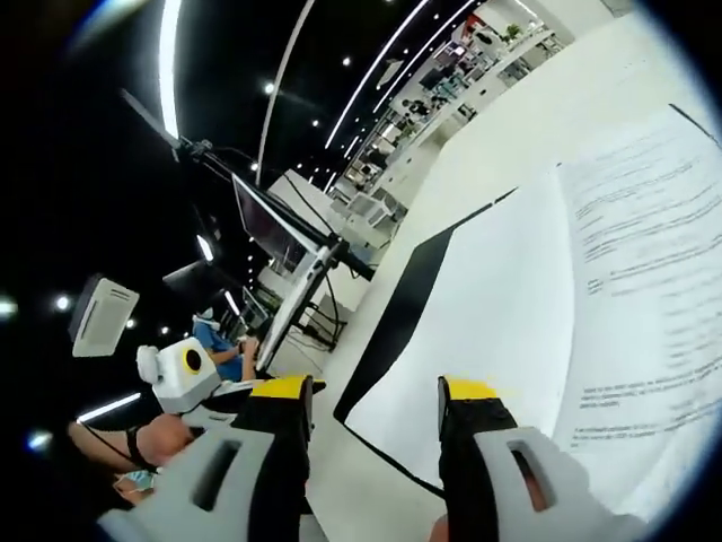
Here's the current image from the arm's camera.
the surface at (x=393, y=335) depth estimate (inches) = 12
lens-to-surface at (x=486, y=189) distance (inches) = 13
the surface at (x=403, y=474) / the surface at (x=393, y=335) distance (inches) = 7
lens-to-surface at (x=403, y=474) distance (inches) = 5
